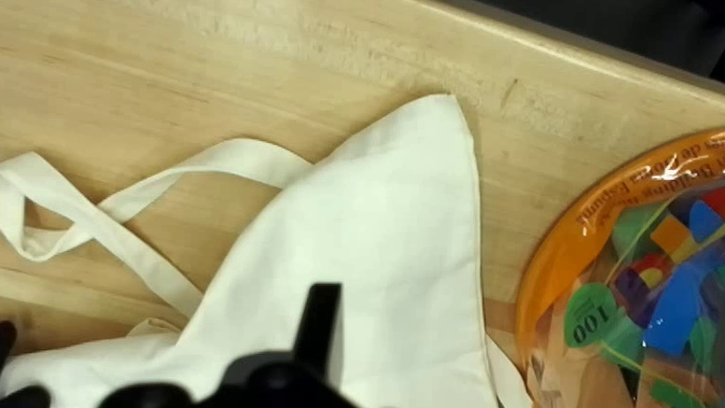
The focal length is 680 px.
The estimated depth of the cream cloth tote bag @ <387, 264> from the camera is 42.1 centimetres.
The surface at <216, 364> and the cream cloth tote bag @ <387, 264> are 11.8 centimetres apart.
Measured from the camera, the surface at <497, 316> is 48.5 centimetres away.
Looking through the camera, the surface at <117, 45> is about 39.9 centimetres away.
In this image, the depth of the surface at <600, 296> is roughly 39.9 centimetres.
